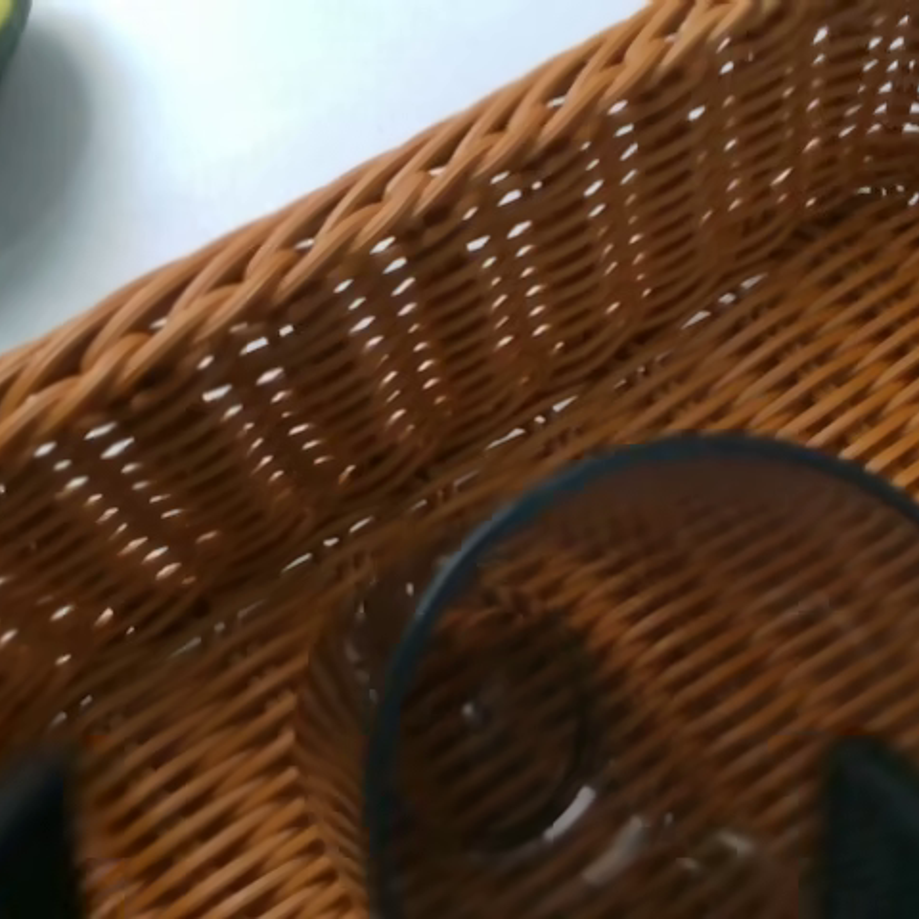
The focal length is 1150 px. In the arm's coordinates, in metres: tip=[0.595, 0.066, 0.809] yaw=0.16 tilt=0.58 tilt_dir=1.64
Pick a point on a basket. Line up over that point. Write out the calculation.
Basket: at (200, 500)
Where the gripper would land: (423, 729)
Gap right in the picture ≈ -0.037 m
Gap up in the picture ≈ 0.038 m
Picture right, in the arm's axes = (cos(yaw), sin(yaw)) = (cos(0.16), sin(0.16)) = (0.987, 0.159)
Picture up, in the arm's axes = (-sin(yaw), cos(yaw)) = (-0.159, 0.987)
Move = gap right × picture right + gap up × picture up = -0.037 × (0.987, 0.159) + 0.038 × (-0.159, 0.987) = (-0.043, 0.032) m
New position = tip + move = (0.595, 0.066) + (-0.043, 0.032) = (0.552, 0.098) m
Length of the move = √((-0.043)² + 0.032²) = 0.054 m
Lined up already (within 0.02 m)? 0.054 ≥ 0.02, so no
